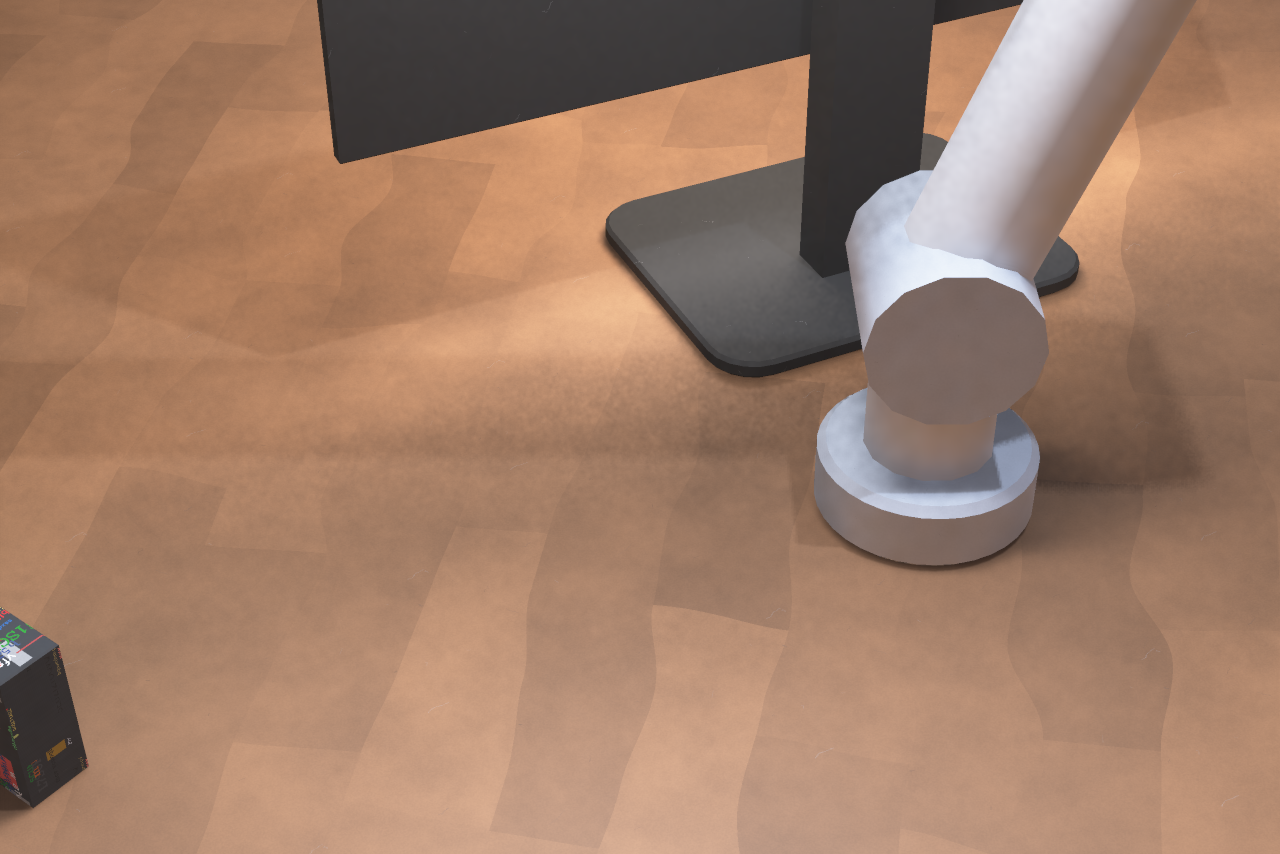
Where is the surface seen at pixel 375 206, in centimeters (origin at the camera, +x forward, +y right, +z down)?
(115.8, -14.9, -12.5)

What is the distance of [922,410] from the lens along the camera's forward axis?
869mm

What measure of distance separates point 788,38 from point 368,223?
271 mm

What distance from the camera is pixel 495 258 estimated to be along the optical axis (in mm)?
1115

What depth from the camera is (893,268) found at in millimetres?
850

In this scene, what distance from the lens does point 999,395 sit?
86.5 centimetres

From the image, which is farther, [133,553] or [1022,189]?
[133,553]

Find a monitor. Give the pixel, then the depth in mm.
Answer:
[704,236], 1113 mm

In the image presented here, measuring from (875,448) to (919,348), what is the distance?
8.1cm

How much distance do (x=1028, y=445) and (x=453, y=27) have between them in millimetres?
322

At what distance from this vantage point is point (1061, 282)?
1.08m

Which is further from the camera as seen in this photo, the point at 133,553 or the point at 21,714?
the point at 133,553

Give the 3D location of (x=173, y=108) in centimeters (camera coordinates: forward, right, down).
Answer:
(124.7, -28.4, -19.4)

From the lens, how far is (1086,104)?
79.3 cm

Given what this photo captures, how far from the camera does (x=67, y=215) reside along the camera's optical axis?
3.778 feet

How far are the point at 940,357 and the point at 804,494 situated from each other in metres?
0.13

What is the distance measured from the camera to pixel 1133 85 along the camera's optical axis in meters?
0.79

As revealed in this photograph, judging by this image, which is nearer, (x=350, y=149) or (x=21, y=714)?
(x=21, y=714)
